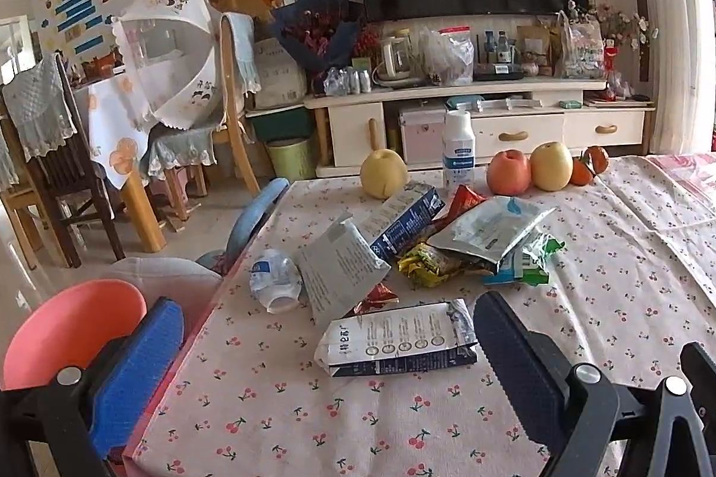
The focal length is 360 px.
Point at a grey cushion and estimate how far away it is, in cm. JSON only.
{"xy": [167, 277], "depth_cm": 47.9}
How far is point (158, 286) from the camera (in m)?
0.481
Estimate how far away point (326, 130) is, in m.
1.646
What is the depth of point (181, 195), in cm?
177.3
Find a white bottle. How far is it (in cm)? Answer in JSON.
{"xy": [457, 150], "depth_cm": 52.9}
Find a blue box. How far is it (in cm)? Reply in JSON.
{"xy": [404, 217], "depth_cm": 42.2}
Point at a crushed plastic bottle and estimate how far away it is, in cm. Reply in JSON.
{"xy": [275, 277], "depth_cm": 41.8}
